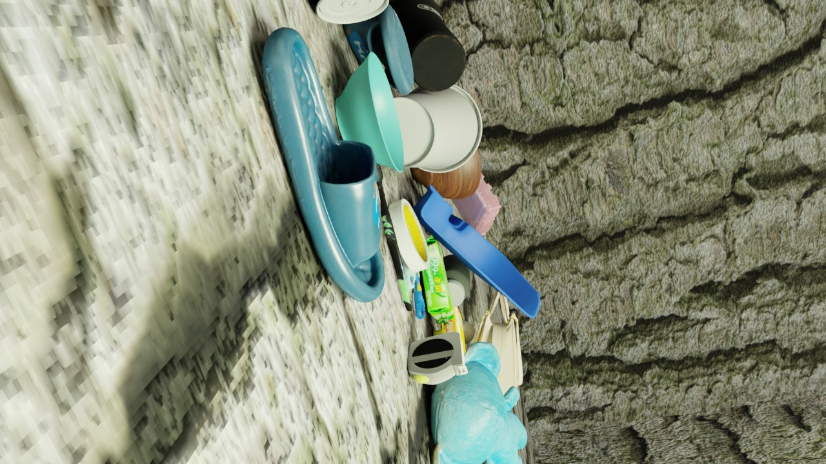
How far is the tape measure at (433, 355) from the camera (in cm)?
66.6
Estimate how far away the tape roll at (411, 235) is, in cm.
74.9
